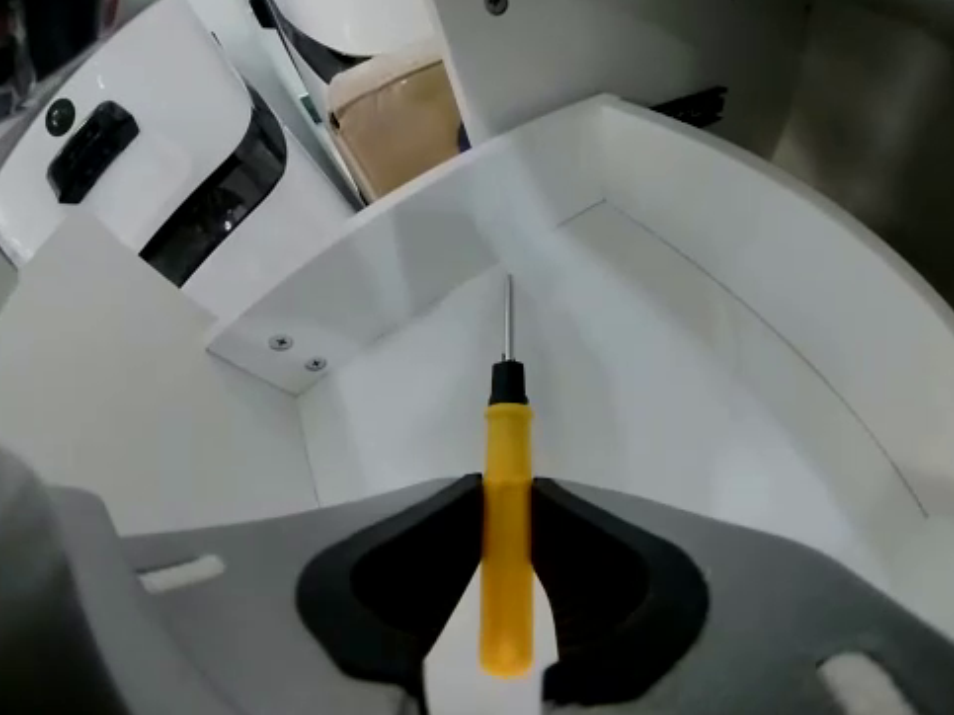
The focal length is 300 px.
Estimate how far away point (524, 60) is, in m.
0.139
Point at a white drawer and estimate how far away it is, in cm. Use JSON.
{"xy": [725, 352], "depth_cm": 13.5}
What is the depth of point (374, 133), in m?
0.224
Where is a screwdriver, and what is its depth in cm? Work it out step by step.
Pixel: (502, 500)
Endpoints: (482, 479), (532, 480)
Size in the image = √((532 - 482)² + (480 - 479)²) = 50 px
Actual size ≈ 1.8 cm
Distance from the camera = focal length · actual size / size in the image = 300 · 1.8 / 50 = 10.8 cm
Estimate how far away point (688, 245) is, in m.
0.164
